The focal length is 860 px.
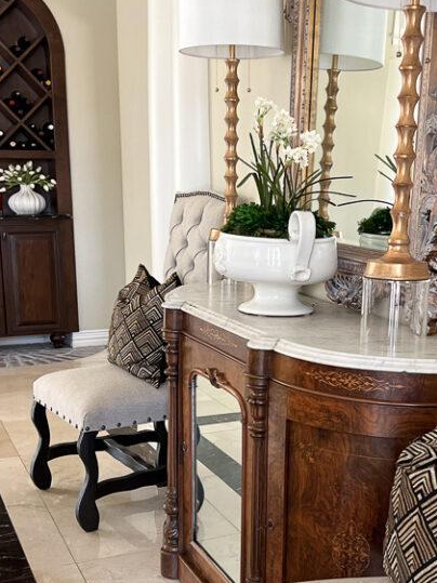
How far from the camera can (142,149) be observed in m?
4.65

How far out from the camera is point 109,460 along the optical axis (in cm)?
415

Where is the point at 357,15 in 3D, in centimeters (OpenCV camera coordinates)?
(42, -82, 263)

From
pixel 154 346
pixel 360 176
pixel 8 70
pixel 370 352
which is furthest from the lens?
pixel 8 70

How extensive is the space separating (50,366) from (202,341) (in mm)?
3670

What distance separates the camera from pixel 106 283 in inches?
269

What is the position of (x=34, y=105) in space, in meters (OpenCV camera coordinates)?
(-1.34, -1.35, 6.57)

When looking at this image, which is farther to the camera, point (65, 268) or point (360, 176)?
point (65, 268)

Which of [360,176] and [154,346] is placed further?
[154,346]

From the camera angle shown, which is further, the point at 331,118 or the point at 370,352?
the point at 331,118

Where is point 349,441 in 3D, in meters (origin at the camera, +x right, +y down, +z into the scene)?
(0.31, 0.35, 1.97)

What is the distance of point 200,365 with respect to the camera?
8.58ft

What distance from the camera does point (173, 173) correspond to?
13.7 feet

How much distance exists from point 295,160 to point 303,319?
1.47 ft

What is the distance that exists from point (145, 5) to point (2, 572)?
2834mm

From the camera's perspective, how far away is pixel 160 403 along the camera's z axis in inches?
132

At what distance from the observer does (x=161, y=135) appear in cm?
413

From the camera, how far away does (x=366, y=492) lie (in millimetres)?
1958

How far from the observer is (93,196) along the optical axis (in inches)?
265

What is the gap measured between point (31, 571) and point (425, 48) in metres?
2.12

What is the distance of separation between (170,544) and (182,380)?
1.94ft

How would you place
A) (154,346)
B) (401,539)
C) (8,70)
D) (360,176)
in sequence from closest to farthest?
1. (401,539)
2. (360,176)
3. (154,346)
4. (8,70)

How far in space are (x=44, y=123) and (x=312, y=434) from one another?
202 inches
